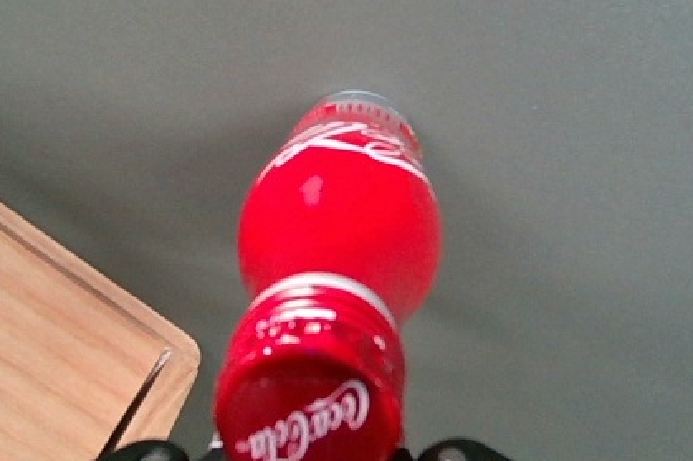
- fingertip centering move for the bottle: right 0.007 metres and up 0.043 metres
